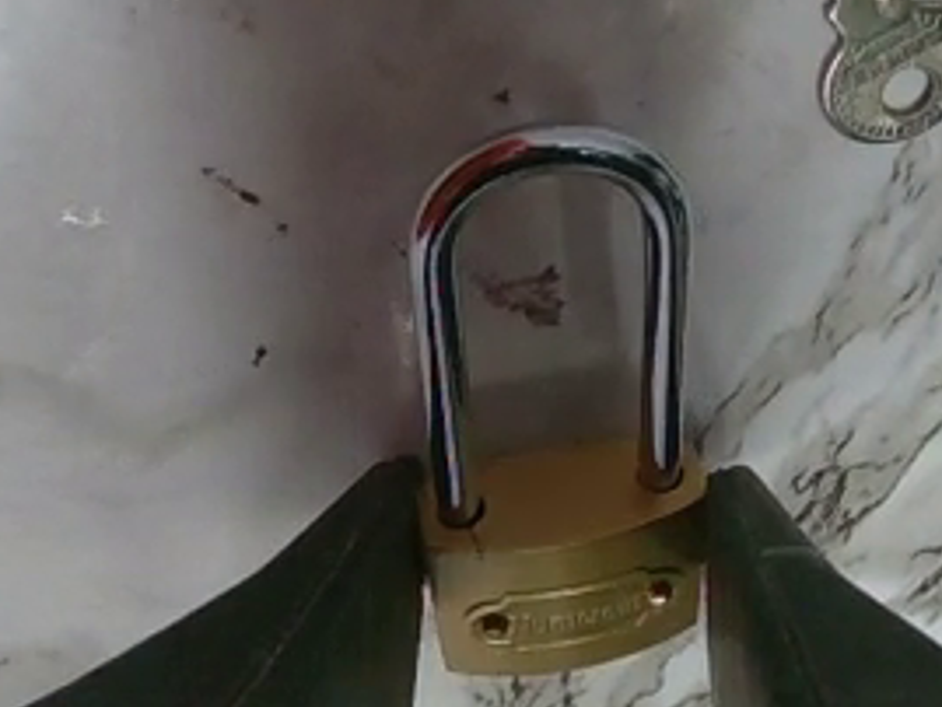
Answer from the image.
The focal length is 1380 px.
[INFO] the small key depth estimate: 0.131 meters
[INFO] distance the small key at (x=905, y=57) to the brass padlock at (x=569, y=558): 0.059 meters
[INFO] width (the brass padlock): 0.026 meters
